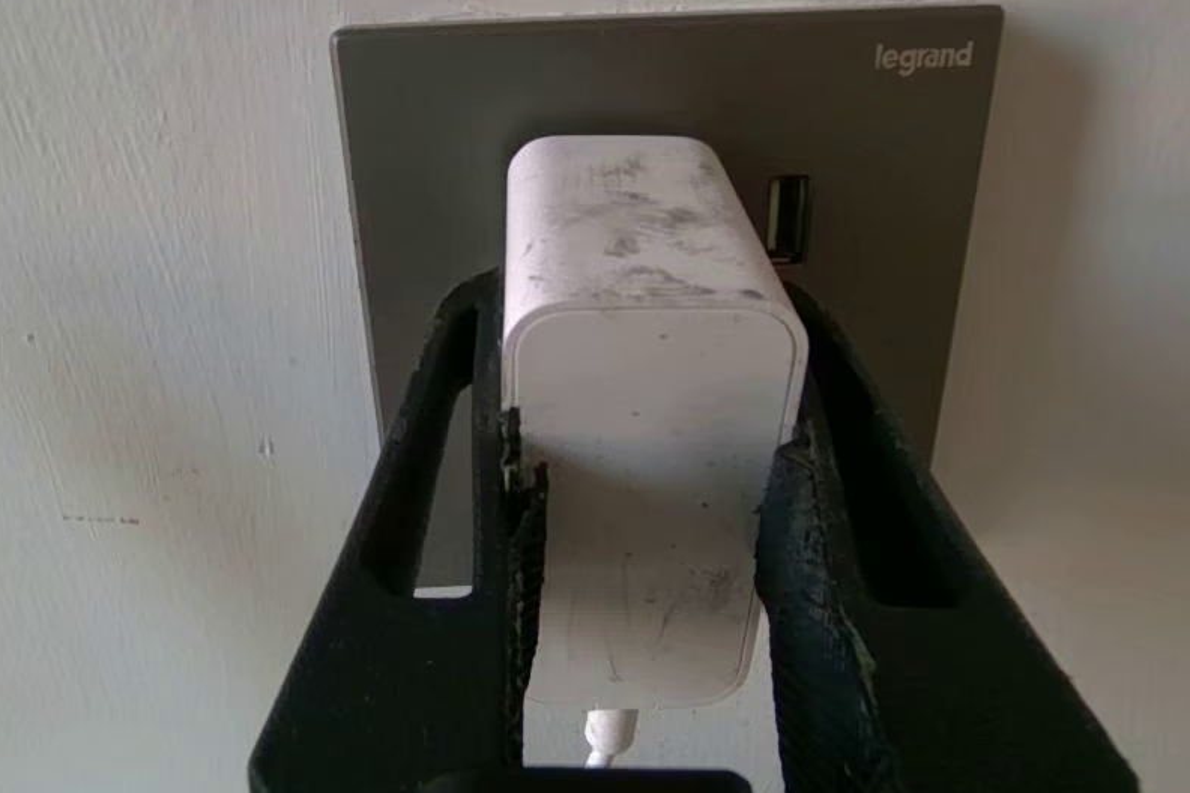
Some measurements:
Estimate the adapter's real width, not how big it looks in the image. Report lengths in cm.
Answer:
2.9 cm
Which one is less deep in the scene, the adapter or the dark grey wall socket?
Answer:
the adapter
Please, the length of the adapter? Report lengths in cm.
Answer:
7.5 cm
